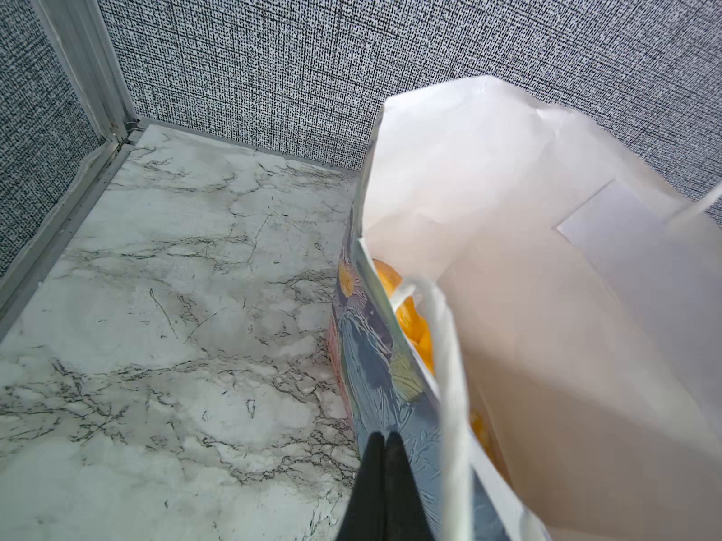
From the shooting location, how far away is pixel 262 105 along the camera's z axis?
44.4 cm

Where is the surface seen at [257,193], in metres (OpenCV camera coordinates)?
(-0.137, -0.096, 0.414)

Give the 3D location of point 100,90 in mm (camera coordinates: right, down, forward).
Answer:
(-328, -213, 404)

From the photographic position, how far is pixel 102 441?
0.245 meters

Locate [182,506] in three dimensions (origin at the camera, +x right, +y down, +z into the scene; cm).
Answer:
(-13.6, 16.8, 23.6)

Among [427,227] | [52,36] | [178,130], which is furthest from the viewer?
[178,130]

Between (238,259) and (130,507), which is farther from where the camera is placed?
(238,259)

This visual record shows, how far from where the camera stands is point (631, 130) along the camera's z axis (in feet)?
1.453

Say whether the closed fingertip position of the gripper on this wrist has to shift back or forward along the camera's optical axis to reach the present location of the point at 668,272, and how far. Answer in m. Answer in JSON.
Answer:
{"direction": "forward", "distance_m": 0.038}

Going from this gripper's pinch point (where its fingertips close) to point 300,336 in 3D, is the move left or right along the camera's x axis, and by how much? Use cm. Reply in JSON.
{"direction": "left", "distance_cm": 6.7}

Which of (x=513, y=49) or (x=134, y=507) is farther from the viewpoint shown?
(x=513, y=49)

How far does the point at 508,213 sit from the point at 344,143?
0.353 meters

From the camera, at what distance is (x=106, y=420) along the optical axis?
0.252 metres

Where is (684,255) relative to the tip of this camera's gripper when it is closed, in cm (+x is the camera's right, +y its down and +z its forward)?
(14.0, -5.8, 3.3)

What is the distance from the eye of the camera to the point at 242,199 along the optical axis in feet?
1.319

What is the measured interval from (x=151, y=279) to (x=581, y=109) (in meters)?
0.591

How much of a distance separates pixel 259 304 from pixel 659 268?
32.0 centimetres

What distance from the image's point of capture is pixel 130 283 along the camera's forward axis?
12.26 inches

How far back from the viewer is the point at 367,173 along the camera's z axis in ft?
0.408

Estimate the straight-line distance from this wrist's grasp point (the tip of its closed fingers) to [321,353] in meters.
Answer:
0.234

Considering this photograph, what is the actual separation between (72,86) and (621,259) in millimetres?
569

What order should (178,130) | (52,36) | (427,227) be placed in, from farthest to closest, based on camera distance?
(178,130) > (52,36) > (427,227)

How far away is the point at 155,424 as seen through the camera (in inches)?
10.13

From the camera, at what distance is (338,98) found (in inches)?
17.05

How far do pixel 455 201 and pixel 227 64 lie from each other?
38.2 cm

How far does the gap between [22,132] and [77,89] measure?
8.7 cm

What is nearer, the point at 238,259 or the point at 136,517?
the point at 136,517
